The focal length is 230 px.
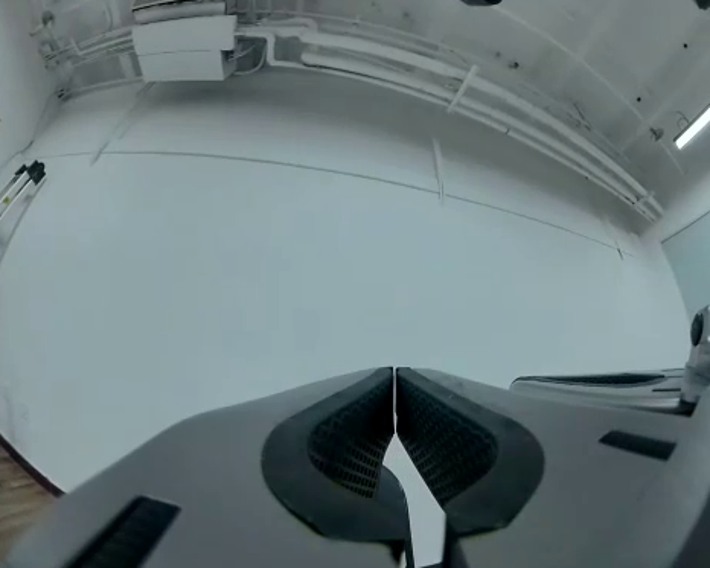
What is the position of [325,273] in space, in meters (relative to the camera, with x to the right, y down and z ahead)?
(-0.137, -0.048, 1.065)

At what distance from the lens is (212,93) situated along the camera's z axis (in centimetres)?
142.6

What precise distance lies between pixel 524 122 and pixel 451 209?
101.9 centimetres

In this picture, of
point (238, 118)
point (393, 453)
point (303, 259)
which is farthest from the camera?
point (238, 118)

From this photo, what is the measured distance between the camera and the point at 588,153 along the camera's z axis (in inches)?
48.45

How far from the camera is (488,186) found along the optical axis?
4.798 ft

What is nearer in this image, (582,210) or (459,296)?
(459,296)

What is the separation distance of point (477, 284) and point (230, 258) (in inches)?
49.91

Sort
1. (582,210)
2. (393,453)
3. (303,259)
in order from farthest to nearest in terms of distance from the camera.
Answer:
(582,210) > (303,259) > (393,453)

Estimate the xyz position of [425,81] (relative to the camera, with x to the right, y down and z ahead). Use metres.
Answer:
(0.433, -1.366, 1.154)

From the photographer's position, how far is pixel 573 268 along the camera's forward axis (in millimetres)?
1338

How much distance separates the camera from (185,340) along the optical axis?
87.8cm

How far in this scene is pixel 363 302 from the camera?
3.427 feet

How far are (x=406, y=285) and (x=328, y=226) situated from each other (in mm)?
493

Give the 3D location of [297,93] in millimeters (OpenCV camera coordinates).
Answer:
(-526, -1533, 1525)

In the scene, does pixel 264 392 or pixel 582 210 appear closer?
pixel 264 392

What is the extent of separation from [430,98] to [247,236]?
4.857 ft

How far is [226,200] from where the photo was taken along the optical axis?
1.12 m

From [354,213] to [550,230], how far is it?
160.7 cm

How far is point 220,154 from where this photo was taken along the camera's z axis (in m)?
1.22

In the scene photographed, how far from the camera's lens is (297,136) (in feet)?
4.42

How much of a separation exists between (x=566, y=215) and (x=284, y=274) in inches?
95.22

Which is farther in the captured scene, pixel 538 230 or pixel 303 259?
pixel 538 230
